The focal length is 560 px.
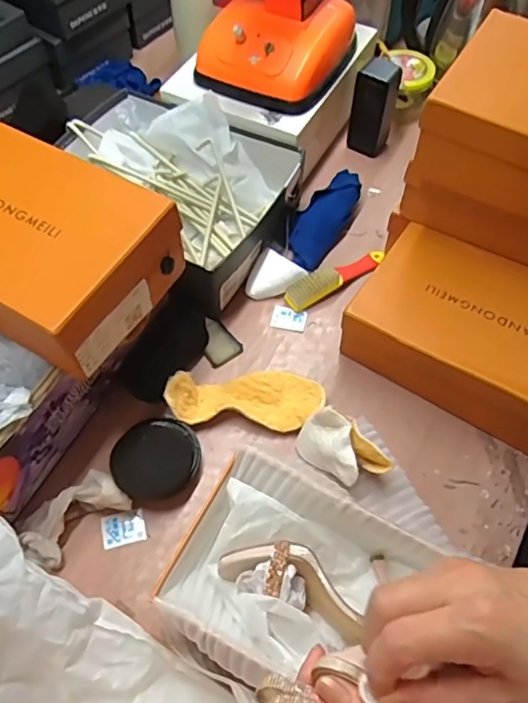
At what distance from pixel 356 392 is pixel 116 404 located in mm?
295

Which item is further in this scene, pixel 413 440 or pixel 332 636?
pixel 413 440

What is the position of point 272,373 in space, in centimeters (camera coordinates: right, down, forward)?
(1.0, 2.9, 68.2)

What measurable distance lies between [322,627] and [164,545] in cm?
18.6

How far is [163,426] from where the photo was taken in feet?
2.122

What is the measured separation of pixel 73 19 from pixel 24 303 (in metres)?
0.649

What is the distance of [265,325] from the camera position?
74.7 cm

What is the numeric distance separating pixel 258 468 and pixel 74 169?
0.340 metres

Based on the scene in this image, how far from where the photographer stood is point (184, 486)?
2.022 feet

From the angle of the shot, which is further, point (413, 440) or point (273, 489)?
point (413, 440)

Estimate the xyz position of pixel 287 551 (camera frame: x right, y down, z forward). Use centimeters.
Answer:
(2.1, 18.5, 50.7)

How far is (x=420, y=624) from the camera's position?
0.836ft

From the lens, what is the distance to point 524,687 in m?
0.251

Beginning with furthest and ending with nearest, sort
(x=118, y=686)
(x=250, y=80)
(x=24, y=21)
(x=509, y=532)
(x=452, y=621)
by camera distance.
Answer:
(x=24, y=21), (x=250, y=80), (x=509, y=532), (x=118, y=686), (x=452, y=621)

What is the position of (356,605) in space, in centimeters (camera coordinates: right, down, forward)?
(9.2, 25.3, 54.4)

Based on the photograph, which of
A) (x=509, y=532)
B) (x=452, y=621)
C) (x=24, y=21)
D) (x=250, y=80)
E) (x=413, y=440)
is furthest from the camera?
(x=24, y=21)

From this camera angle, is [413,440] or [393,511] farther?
[413,440]

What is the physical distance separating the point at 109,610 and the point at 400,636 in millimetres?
343

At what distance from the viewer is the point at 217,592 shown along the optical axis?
0.526 metres

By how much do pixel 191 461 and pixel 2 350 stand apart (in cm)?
22.7

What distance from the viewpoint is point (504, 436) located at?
0.647 metres

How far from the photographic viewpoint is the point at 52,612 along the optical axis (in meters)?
0.454

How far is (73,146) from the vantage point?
815 mm
